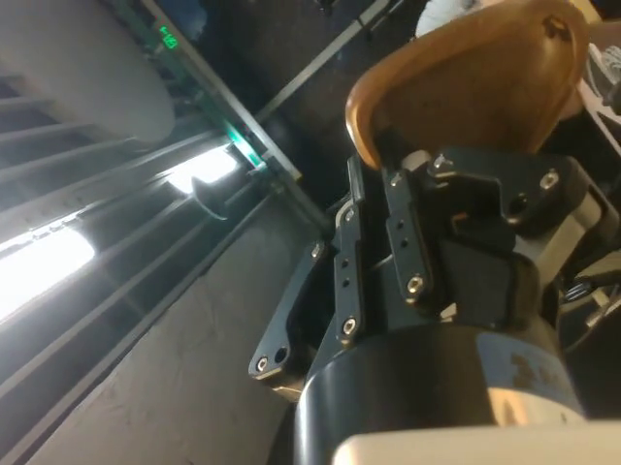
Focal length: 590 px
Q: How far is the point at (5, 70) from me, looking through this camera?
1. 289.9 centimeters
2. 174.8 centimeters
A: 1.
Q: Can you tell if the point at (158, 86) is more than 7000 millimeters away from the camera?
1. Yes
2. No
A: 2.
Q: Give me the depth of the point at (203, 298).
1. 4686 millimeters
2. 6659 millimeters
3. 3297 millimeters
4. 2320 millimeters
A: 3.
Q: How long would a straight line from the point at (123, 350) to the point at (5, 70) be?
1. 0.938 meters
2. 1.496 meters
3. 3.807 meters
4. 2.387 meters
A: 2.
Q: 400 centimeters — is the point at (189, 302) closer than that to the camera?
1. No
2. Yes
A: 2.
